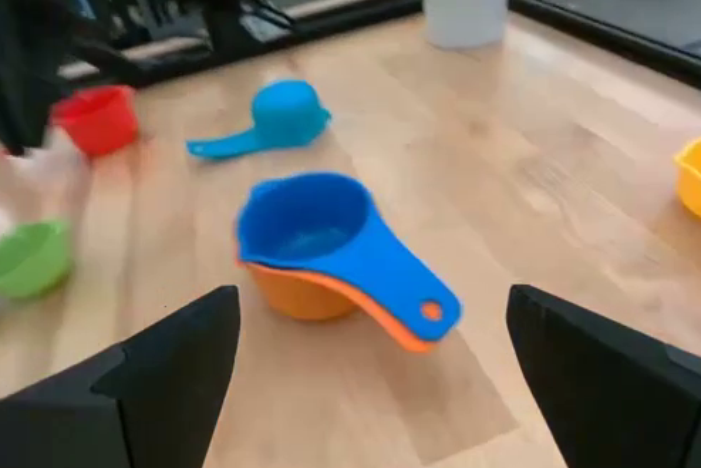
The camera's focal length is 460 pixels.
(1) If you stuck a marker halfway between the red cup seen at (95, 115) and the light blue cup seen at (292, 117), which side of the marker would the red cup seen at (95, 115) be on, right or left?
Solution: left
(2) Scanning this image right to left, as in Arabic, would you reach the red cup seen at (95, 115) after or before the centre?
Solution: after
